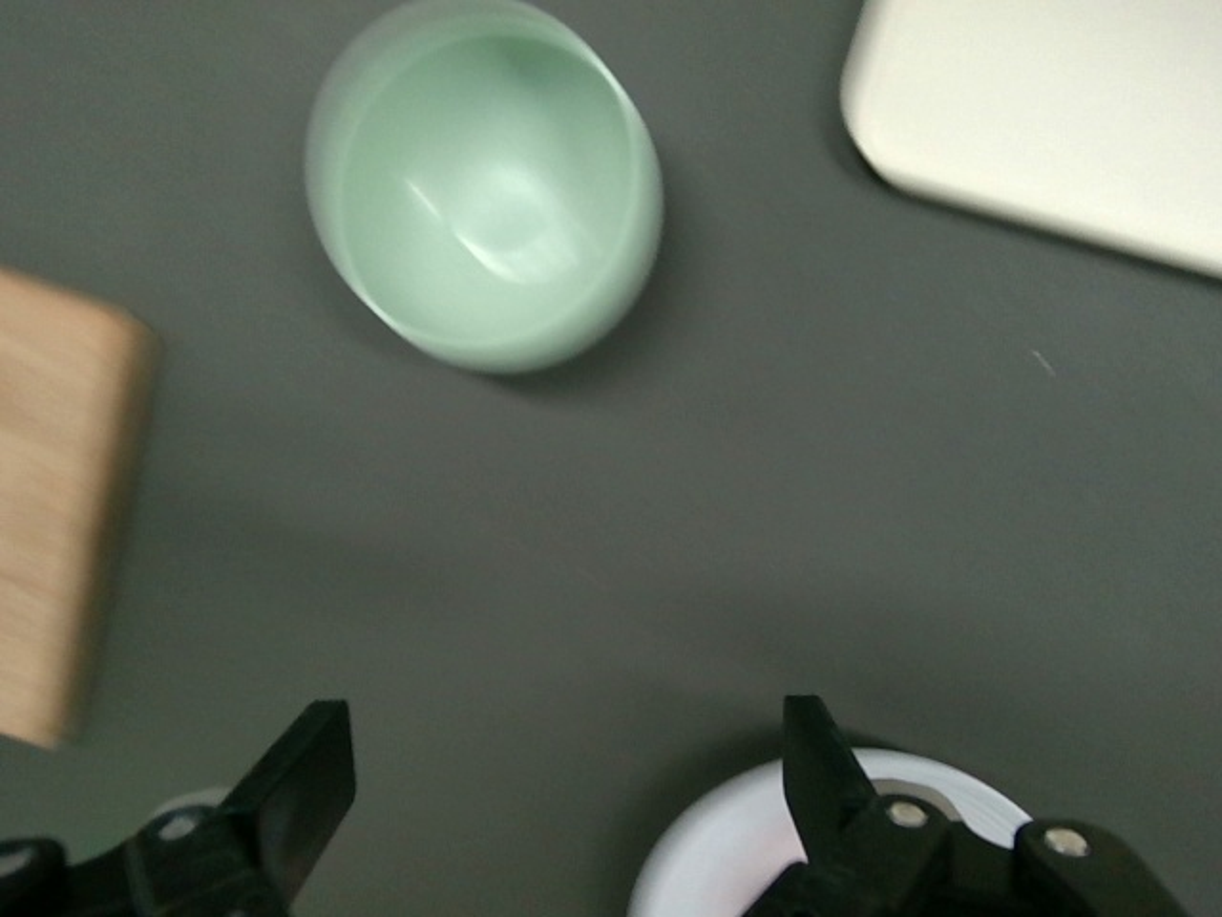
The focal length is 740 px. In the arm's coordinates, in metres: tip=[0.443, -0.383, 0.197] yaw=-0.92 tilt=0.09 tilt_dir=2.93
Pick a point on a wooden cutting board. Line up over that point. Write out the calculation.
Wooden cutting board: at (73, 354)
Where the gripper would land: (624, 530)
Gap right in the image ≈ -0.269 m
Gap up in the image ≈ 0.092 m
Image right, in the arm's axes = (cos(yaw), sin(yaw)) = (cos(-0.92), sin(-0.92)) = (0.606, -0.796)
Image up, in the arm's axes = (-sin(yaw), cos(yaw)) = (0.796, 0.606)
Move = gap right × image right + gap up × image up = -0.269 × (0.606, -0.796) + 0.092 × (0.796, 0.606) = (-0.090, 0.270) m
New position = tip + move = (0.443, -0.383) + (-0.090, 0.270) = (0.353, -0.113) m
Distance to move = √((-0.090)² + 0.270²) = 0.285 m
Lined up to begin with (within 0.02 m)? 0.285 ≥ 0.02, so no
